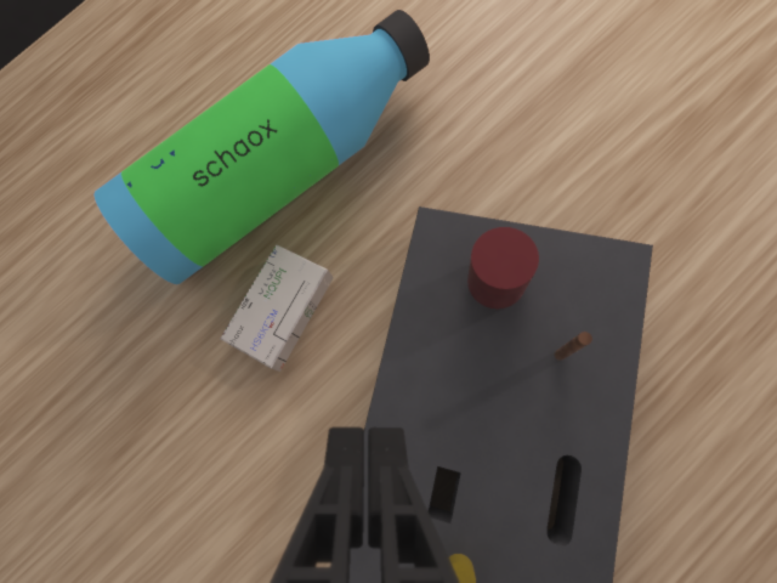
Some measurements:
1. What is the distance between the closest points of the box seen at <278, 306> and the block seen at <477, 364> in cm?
Approximately 4 cm.
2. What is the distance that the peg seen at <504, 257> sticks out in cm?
Approximately 3 cm.
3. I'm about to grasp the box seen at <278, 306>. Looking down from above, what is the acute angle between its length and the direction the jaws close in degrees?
Approximately 62 deg.
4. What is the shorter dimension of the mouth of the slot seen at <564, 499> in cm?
Approximately 1 cm.
